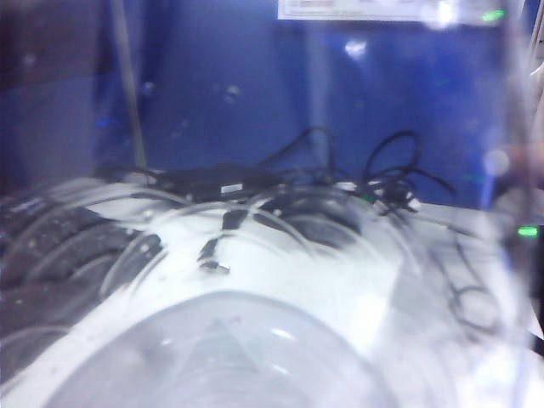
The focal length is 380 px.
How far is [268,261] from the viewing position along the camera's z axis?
310mm

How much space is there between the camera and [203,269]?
296mm

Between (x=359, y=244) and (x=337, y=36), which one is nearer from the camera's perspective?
(x=359, y=244)

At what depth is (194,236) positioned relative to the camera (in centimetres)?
33.7

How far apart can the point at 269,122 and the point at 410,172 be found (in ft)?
0.735

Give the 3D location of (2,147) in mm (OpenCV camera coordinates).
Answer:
(-334, -70, 467)

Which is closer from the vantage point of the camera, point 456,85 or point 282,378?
point 282,378

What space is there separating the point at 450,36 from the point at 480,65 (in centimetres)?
5.0

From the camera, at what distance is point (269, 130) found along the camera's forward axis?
611mm

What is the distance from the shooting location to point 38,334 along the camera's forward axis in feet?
0.765

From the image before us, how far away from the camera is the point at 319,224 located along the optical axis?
0.364 metres

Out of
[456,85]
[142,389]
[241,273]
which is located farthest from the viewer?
[456,85]

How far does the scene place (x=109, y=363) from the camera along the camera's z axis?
8.81 inches

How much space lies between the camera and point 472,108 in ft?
1.612

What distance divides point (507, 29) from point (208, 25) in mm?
400

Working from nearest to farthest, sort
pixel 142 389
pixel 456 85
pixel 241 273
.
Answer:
pixel 142 389 < pixel 241 273 < pixel 456 85

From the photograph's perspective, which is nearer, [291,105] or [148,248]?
[148,248]

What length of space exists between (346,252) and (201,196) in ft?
0.559

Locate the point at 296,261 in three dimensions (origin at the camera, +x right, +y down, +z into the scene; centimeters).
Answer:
(1.4, 4.6, 31.2)

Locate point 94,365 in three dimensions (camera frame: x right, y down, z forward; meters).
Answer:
(-0.106, 0.092, 0.222)

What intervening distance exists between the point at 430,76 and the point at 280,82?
208 millimetres

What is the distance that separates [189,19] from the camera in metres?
0.587

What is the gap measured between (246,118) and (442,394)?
473 mm
